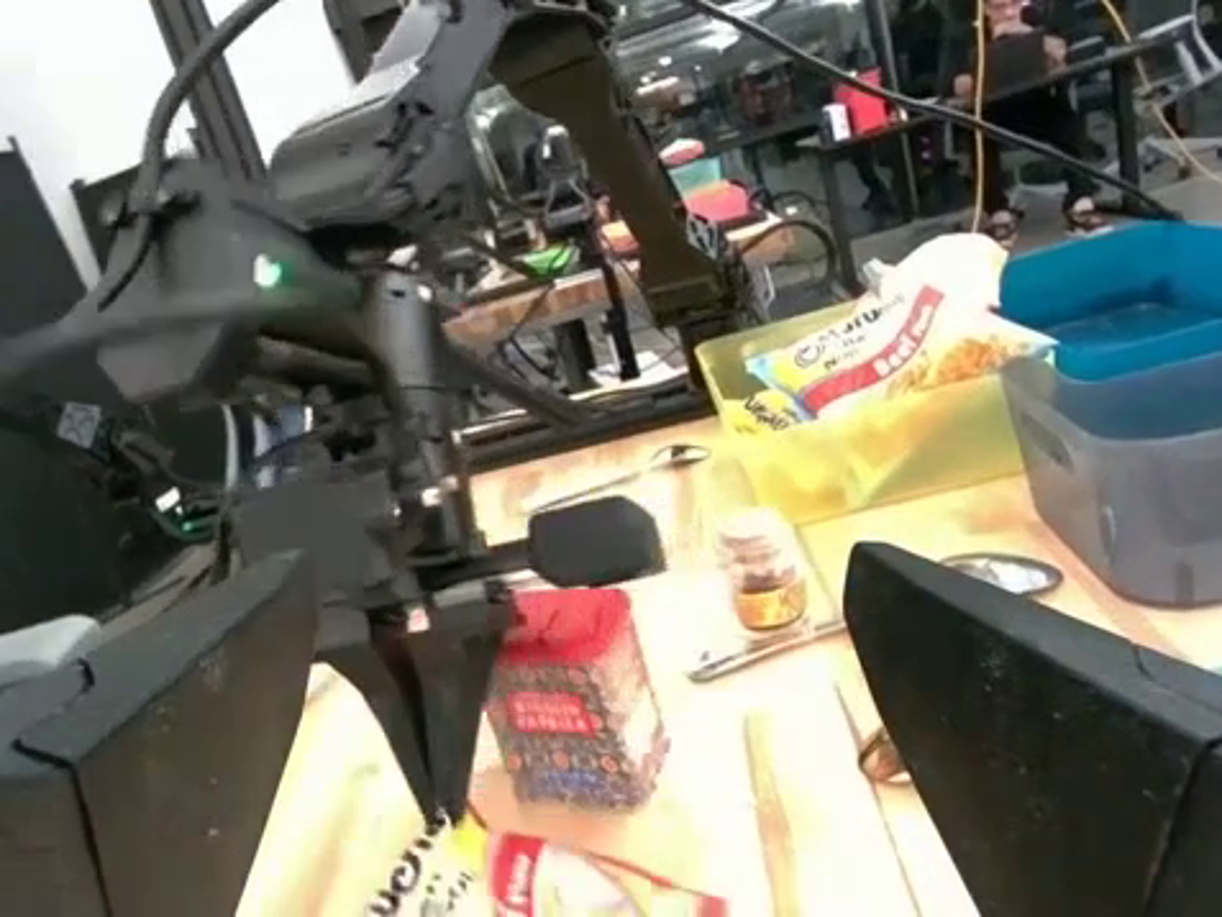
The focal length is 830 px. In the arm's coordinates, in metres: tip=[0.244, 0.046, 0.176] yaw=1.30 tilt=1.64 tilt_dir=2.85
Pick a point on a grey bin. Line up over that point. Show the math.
Grey bin: at (1184, 454)
Spot straight below the gripper: below the picture
Offset right in the picture ≈ 0.222 m
Offset up in the picture ≈ 0.214 m
Picture right, in the arm's axes = (cos(yaw), sin(yaw)) = (cos(1.30), sin(1.30)) = (0.267, 0.964)
Picture up, in the arm's axes = (-sin(yaw), cos(yaw)) = (-0.964, 0.267)
Move = offset right × picture right + offset up × picture up = 0.222 × (0.267, 0.964) + 0.214 × (-0.964, 0.267) = (-0.147, 0.271) m
Goal = tip + move = (0.244, 0.046) + (-0.147, 0.271) = (0.097, 0.317) m
Length of the move = √((-0.147)² + 0.271²) = 0.308 m
Lined up to begin with (within 0.02 m)? 0.308 ≥ 0.02, so no
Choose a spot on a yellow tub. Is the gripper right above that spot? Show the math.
Yellow tub: at (923, 444)
Spot straight below the gripper: below the picture
Offset right in the picture ≈ 0.182 m
Offset up in the picture ≈ 0.370 m
Picture right, in the arm's axes = (cos(yaw), sin(yaw)) = (cos(1.30), sin(1.30)) = (0.267, 0.964)
Picture up, in the arm's axes = (-sin(yaw), cos(yaw)) = (-0.964, 0.267)
Move = offset right × picture right + offset up × picture up = 0.182 × (0.267, 0.964) + 0.370 × (-0.964, 0.267) = (-0.308, 0.274) m
Goal = tip + move = (0.244, 0.046) + (-0.308, 0.274) = (-0.064, 0.320) m
Length of the move = √((-0.308)² + 0.274²) = 0.412 m
Lined up (within 0.02 m)? 0.412 ≥ 0.02, so no
